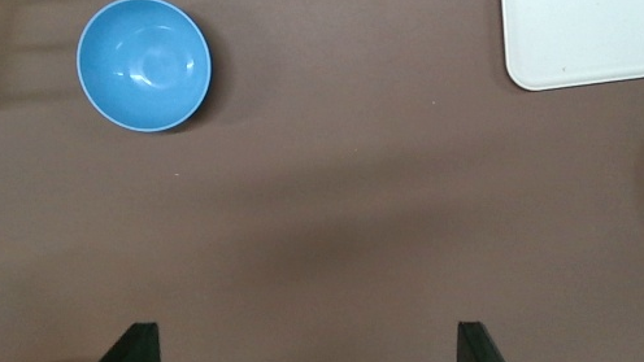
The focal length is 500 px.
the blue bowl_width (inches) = 5.2
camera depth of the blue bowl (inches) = 21.1
